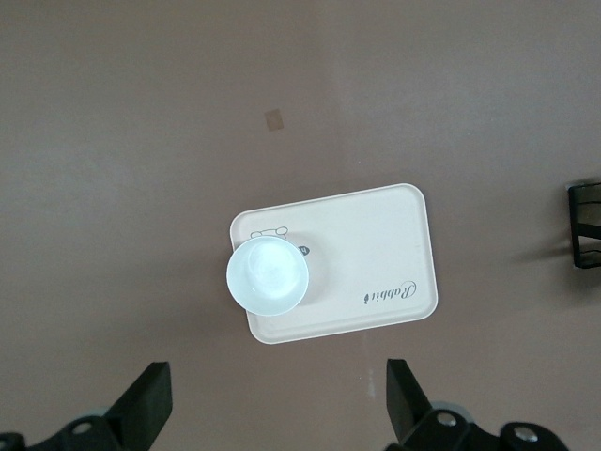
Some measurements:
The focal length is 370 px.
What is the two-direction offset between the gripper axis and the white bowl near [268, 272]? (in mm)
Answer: 45 mm left, 39 mm down
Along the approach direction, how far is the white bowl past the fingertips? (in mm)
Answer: 402 mm
